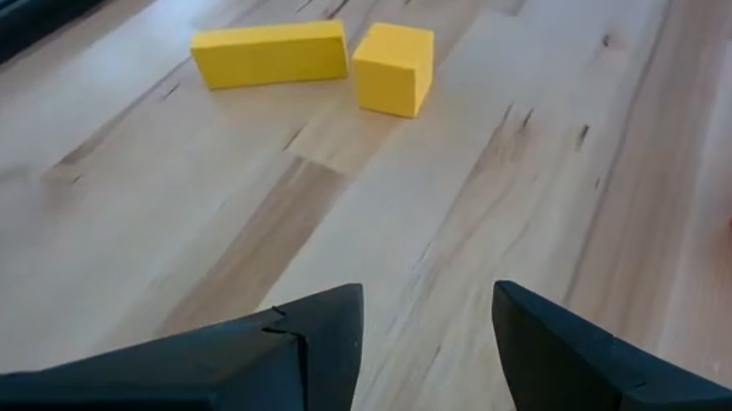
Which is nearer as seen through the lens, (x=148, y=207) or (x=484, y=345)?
(x=484, y=345)

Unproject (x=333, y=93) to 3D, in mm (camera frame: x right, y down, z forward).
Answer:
(-16, -58, 234)

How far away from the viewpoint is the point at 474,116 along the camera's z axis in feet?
0.711

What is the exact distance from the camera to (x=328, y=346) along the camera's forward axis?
0.238 ft

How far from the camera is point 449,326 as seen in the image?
6.15 inches

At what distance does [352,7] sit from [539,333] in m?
0.252

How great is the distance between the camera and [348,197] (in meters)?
0.193

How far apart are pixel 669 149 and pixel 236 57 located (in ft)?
0.685

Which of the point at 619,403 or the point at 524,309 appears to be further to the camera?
the point at 524,309

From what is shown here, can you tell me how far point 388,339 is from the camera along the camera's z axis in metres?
0.155

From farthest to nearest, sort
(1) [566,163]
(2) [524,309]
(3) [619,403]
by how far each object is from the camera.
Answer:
(1) [566,163] > (2) [524,309] > (3) [619,403]

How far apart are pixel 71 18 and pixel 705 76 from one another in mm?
369

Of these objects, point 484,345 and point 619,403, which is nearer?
point 619,403

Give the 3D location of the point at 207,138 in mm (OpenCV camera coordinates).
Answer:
(-76, -32, 222)

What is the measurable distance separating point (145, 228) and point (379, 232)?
0.099m

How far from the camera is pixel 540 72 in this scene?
233 mm

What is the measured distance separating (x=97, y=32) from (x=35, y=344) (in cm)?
20.1

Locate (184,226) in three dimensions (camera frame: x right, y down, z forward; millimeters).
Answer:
(-76, 9, 191)

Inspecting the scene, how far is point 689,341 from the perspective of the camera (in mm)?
145

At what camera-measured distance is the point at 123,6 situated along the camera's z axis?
29.9 cm

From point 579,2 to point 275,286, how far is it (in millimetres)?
245

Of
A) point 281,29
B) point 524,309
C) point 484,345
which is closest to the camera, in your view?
point 524,309

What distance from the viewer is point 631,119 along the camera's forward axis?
209 millimetres
